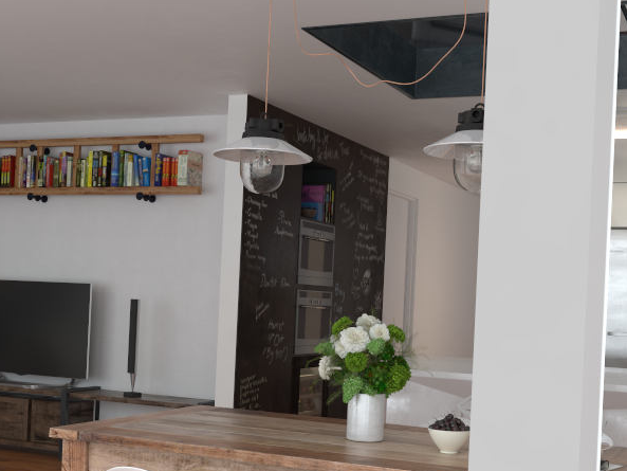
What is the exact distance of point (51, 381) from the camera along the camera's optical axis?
285 inches

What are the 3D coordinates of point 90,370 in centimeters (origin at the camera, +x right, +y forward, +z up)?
(-168, 710, -102)

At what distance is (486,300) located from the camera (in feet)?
2.42

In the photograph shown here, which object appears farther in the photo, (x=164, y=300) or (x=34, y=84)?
(x=164, y=300)

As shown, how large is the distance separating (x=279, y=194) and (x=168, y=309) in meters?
1.22

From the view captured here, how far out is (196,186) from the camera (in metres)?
6.64

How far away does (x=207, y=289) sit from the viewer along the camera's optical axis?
264 inches

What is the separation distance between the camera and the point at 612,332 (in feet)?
20.9

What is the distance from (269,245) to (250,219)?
0.99ft

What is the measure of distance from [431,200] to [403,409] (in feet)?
14.9

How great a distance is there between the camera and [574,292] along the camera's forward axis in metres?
0.71

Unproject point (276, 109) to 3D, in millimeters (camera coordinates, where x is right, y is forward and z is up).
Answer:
(-245, 6389, 840)

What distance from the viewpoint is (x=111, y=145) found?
7176 mm

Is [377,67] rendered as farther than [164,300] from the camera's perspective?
No

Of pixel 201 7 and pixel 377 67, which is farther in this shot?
pixel 377 67

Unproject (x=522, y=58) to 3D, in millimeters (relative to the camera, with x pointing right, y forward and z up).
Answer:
(165, 741, 139)

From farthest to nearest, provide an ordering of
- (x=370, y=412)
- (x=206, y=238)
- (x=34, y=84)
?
(x=206, y=238), (x=34, y=84), (x=370, y=412)

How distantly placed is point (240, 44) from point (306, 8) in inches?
29.1

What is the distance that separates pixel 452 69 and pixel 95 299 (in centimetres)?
320

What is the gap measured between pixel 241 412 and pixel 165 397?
2859 millimetres

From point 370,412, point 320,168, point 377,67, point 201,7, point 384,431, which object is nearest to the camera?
point 370,412

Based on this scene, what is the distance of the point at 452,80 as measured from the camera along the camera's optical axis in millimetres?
5765

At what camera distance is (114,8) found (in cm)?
442
